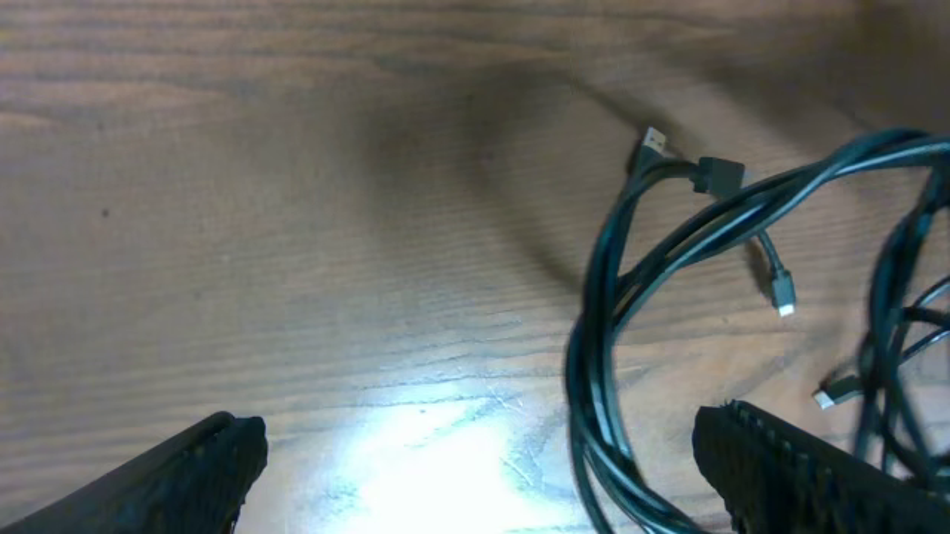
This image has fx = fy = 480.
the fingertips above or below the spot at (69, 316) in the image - Below.
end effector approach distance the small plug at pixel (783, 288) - 0.168 meters.
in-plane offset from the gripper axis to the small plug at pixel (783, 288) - Right 0.173 meters, down 0.058 meters.
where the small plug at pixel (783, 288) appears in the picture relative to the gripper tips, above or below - Above.
